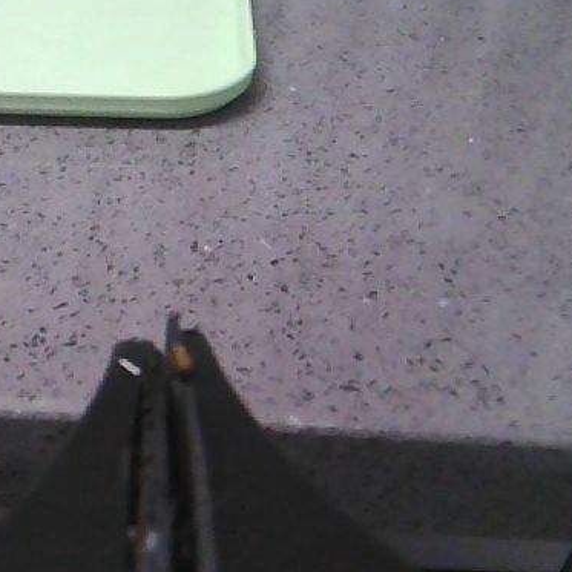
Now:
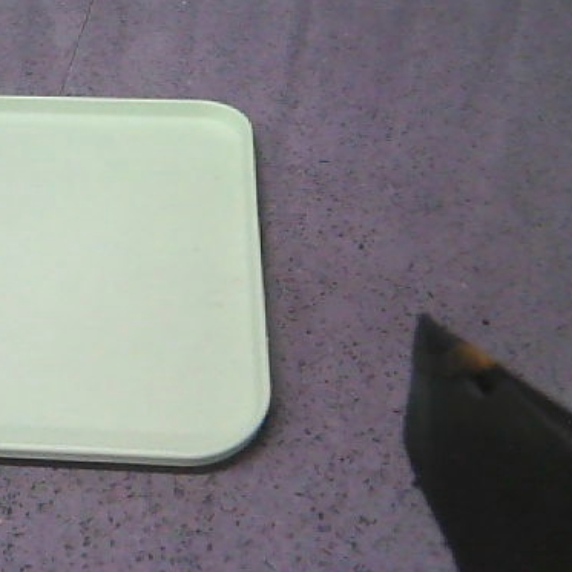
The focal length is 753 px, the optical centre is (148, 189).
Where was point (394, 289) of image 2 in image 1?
[387, 20]
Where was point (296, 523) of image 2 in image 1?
[283, 158]
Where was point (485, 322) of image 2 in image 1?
[481, 38]
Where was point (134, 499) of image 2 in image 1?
[114, 144]
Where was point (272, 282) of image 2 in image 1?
[261, 17]
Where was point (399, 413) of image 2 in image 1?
[391, 92]
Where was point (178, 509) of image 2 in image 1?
[160, 150]
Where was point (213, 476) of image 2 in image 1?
[198, 130]
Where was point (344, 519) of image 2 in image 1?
[333, 154]
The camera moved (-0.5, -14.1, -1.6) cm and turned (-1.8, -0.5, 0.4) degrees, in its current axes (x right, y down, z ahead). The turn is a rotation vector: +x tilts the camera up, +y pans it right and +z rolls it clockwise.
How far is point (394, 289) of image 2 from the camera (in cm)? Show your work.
Same point in image 1: (387, 20)
Lens distortion: small
Without the rotation = (387, 20) rotated by (1.8, 0.5, -0.4) degrees = (395, -7)
Shift in y = -7 − 289 = -296 px
Pixels from centre = -7 − 189 = -196 px
Depth = (focal length × move down − pixels from centre × move ahead) / shift = (753 × (-14.1) − (-196) × (-1.6)) / (-296) = (-10617.3 − 313.6) / (-296) = -10930.9 / (-296) = 36.9 cm
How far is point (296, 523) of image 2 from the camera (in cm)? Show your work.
Same point in image 1: (283, 158)
Lens distortion: small
Without the rotation = (283, 158) rotated by (1.8, 0.5, -0.4) degrees = (290, 133)
Shift in y = 133 − 523 = -390 px
Pixels from centre = 133 − 189 = -56 px
Depth = (focal length × move down − pixels from centre × move ahead) / shift = (753 × (-14.1) − (-56) × (-1.6)) / (-390) = (-10617.3 − 89.6) / (-390) = -10706.9 / (-390) = 27.5 cm
